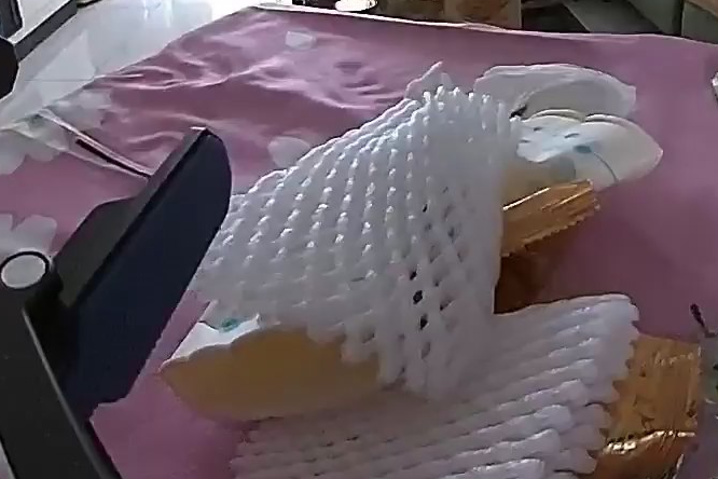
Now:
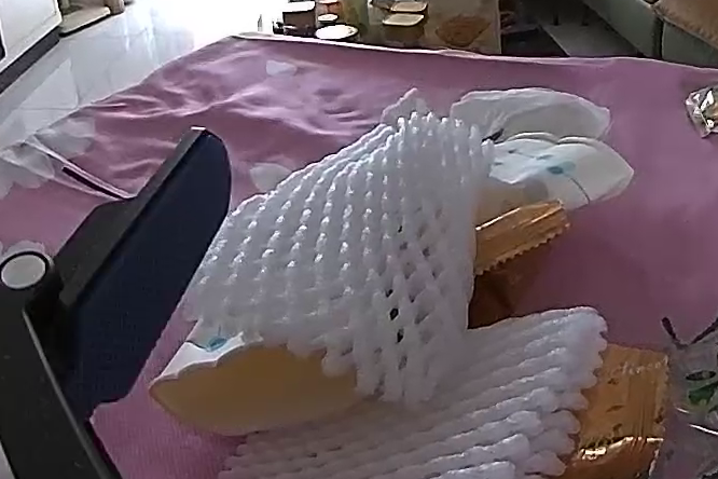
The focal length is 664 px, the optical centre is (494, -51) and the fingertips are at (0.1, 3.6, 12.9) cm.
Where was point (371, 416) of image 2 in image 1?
[392, 407]
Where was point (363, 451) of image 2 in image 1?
[383, 443]
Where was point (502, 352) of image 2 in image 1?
[531, 341]
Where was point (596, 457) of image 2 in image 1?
[625, 452]
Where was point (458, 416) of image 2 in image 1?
[484, 409]
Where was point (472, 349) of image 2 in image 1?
[498, 337]
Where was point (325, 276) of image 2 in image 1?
[346, 258]
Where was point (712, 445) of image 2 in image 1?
out of view
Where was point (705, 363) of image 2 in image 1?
out of view
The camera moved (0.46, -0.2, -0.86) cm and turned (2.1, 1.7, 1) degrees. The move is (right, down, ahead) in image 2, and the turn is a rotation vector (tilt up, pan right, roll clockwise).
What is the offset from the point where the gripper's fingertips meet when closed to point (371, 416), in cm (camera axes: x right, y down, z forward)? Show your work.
In image 1: (392, 407)
Lens distortion: too large to triangulate
Depth by eye ≈ 14.4 cm
Right of the camera ≈ -3.3 cm
Down from the camera ≈ 12.6 cm
Offset = (right, down, depth) − fingertips = (-3.3, 12.6, 14.4) − (0.1, 3.6, 12.9) = (-3.4, 9.0, 1.5) cm
If I closed now, would that point be between the fingertips? no
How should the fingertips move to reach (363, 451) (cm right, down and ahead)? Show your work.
In image 1: (383, 443)
Lens distortion: too large to triangulate
Depth by eye ≈ 13.1 cm
Right of the camera ≈ -3.3 cm
Down from the camera ≈ 12.8 cm
Offset = (right, down, depth) − fingertips = (-3.3, 12.8, 13.1) − (0.1, 3.6, 12.9) = (-3.4, 9.2, 0.2) cm
If I closed now, would that point be between the fingertips? no
